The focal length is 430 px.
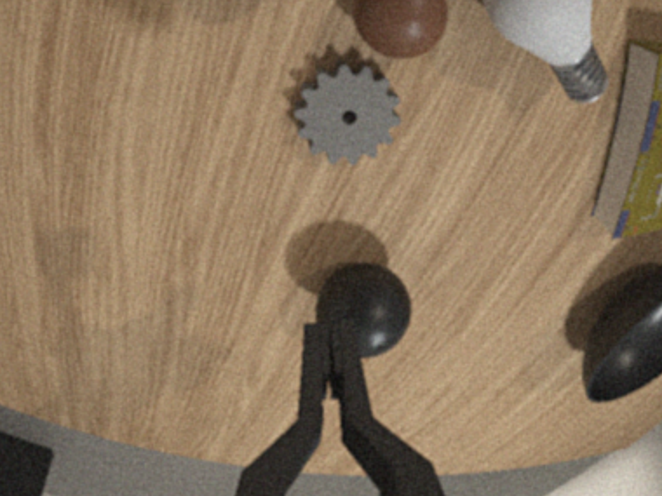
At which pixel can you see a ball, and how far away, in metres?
(366, 305), 0.221 metres

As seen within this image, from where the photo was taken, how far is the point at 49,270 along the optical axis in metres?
0.243

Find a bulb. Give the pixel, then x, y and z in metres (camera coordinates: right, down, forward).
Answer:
[546, 13], at (0.087, -0.086, 0.133)

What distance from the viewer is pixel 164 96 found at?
0.183 metres

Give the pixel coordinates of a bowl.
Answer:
(655,333)

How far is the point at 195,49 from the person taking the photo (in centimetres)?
17.1

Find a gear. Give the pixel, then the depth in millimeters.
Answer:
[344, 96], 184 millimeters

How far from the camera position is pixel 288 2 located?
164mm

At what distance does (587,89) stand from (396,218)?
0.127m

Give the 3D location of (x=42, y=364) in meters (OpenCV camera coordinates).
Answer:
(-0.250, 0.112, 0.309)

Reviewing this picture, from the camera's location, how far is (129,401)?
1.141 feet

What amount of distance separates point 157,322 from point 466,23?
267mm

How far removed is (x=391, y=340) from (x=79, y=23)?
0.226 metres

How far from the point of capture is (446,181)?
0.233m

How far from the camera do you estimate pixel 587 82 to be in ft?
0.543

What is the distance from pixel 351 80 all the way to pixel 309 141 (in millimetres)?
40

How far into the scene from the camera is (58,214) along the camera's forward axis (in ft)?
0.711

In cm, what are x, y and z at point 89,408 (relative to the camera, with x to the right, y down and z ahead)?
(-23.2, 16.7, 35.7)
